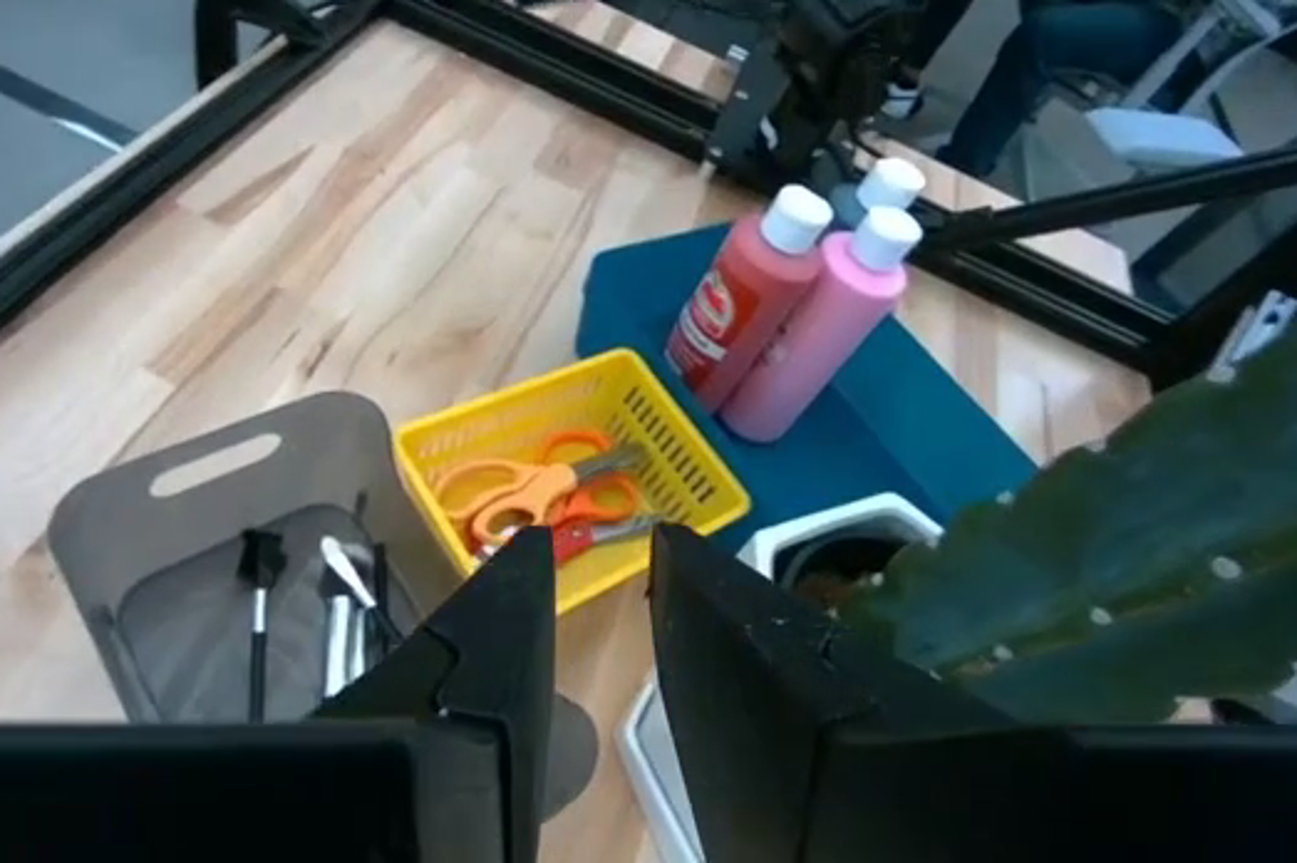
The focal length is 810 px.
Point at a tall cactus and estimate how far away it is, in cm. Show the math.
Pixel: (1114, 593)
Opposite edges: (1076, 450), (1222, 695)
Span in pixels = √((1222 - 1076)² + (695 - 450)²) = 285 px
True span ≈ 6.8 cm
Distance = focal length · true span / span in pixels = 810 · 6.8 / 285 = 19.3 cm
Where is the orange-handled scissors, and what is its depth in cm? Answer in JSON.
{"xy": [524, 492], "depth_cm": 41.9}
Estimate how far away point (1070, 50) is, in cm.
184.3
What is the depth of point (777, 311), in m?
0.415
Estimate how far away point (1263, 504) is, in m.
0.163
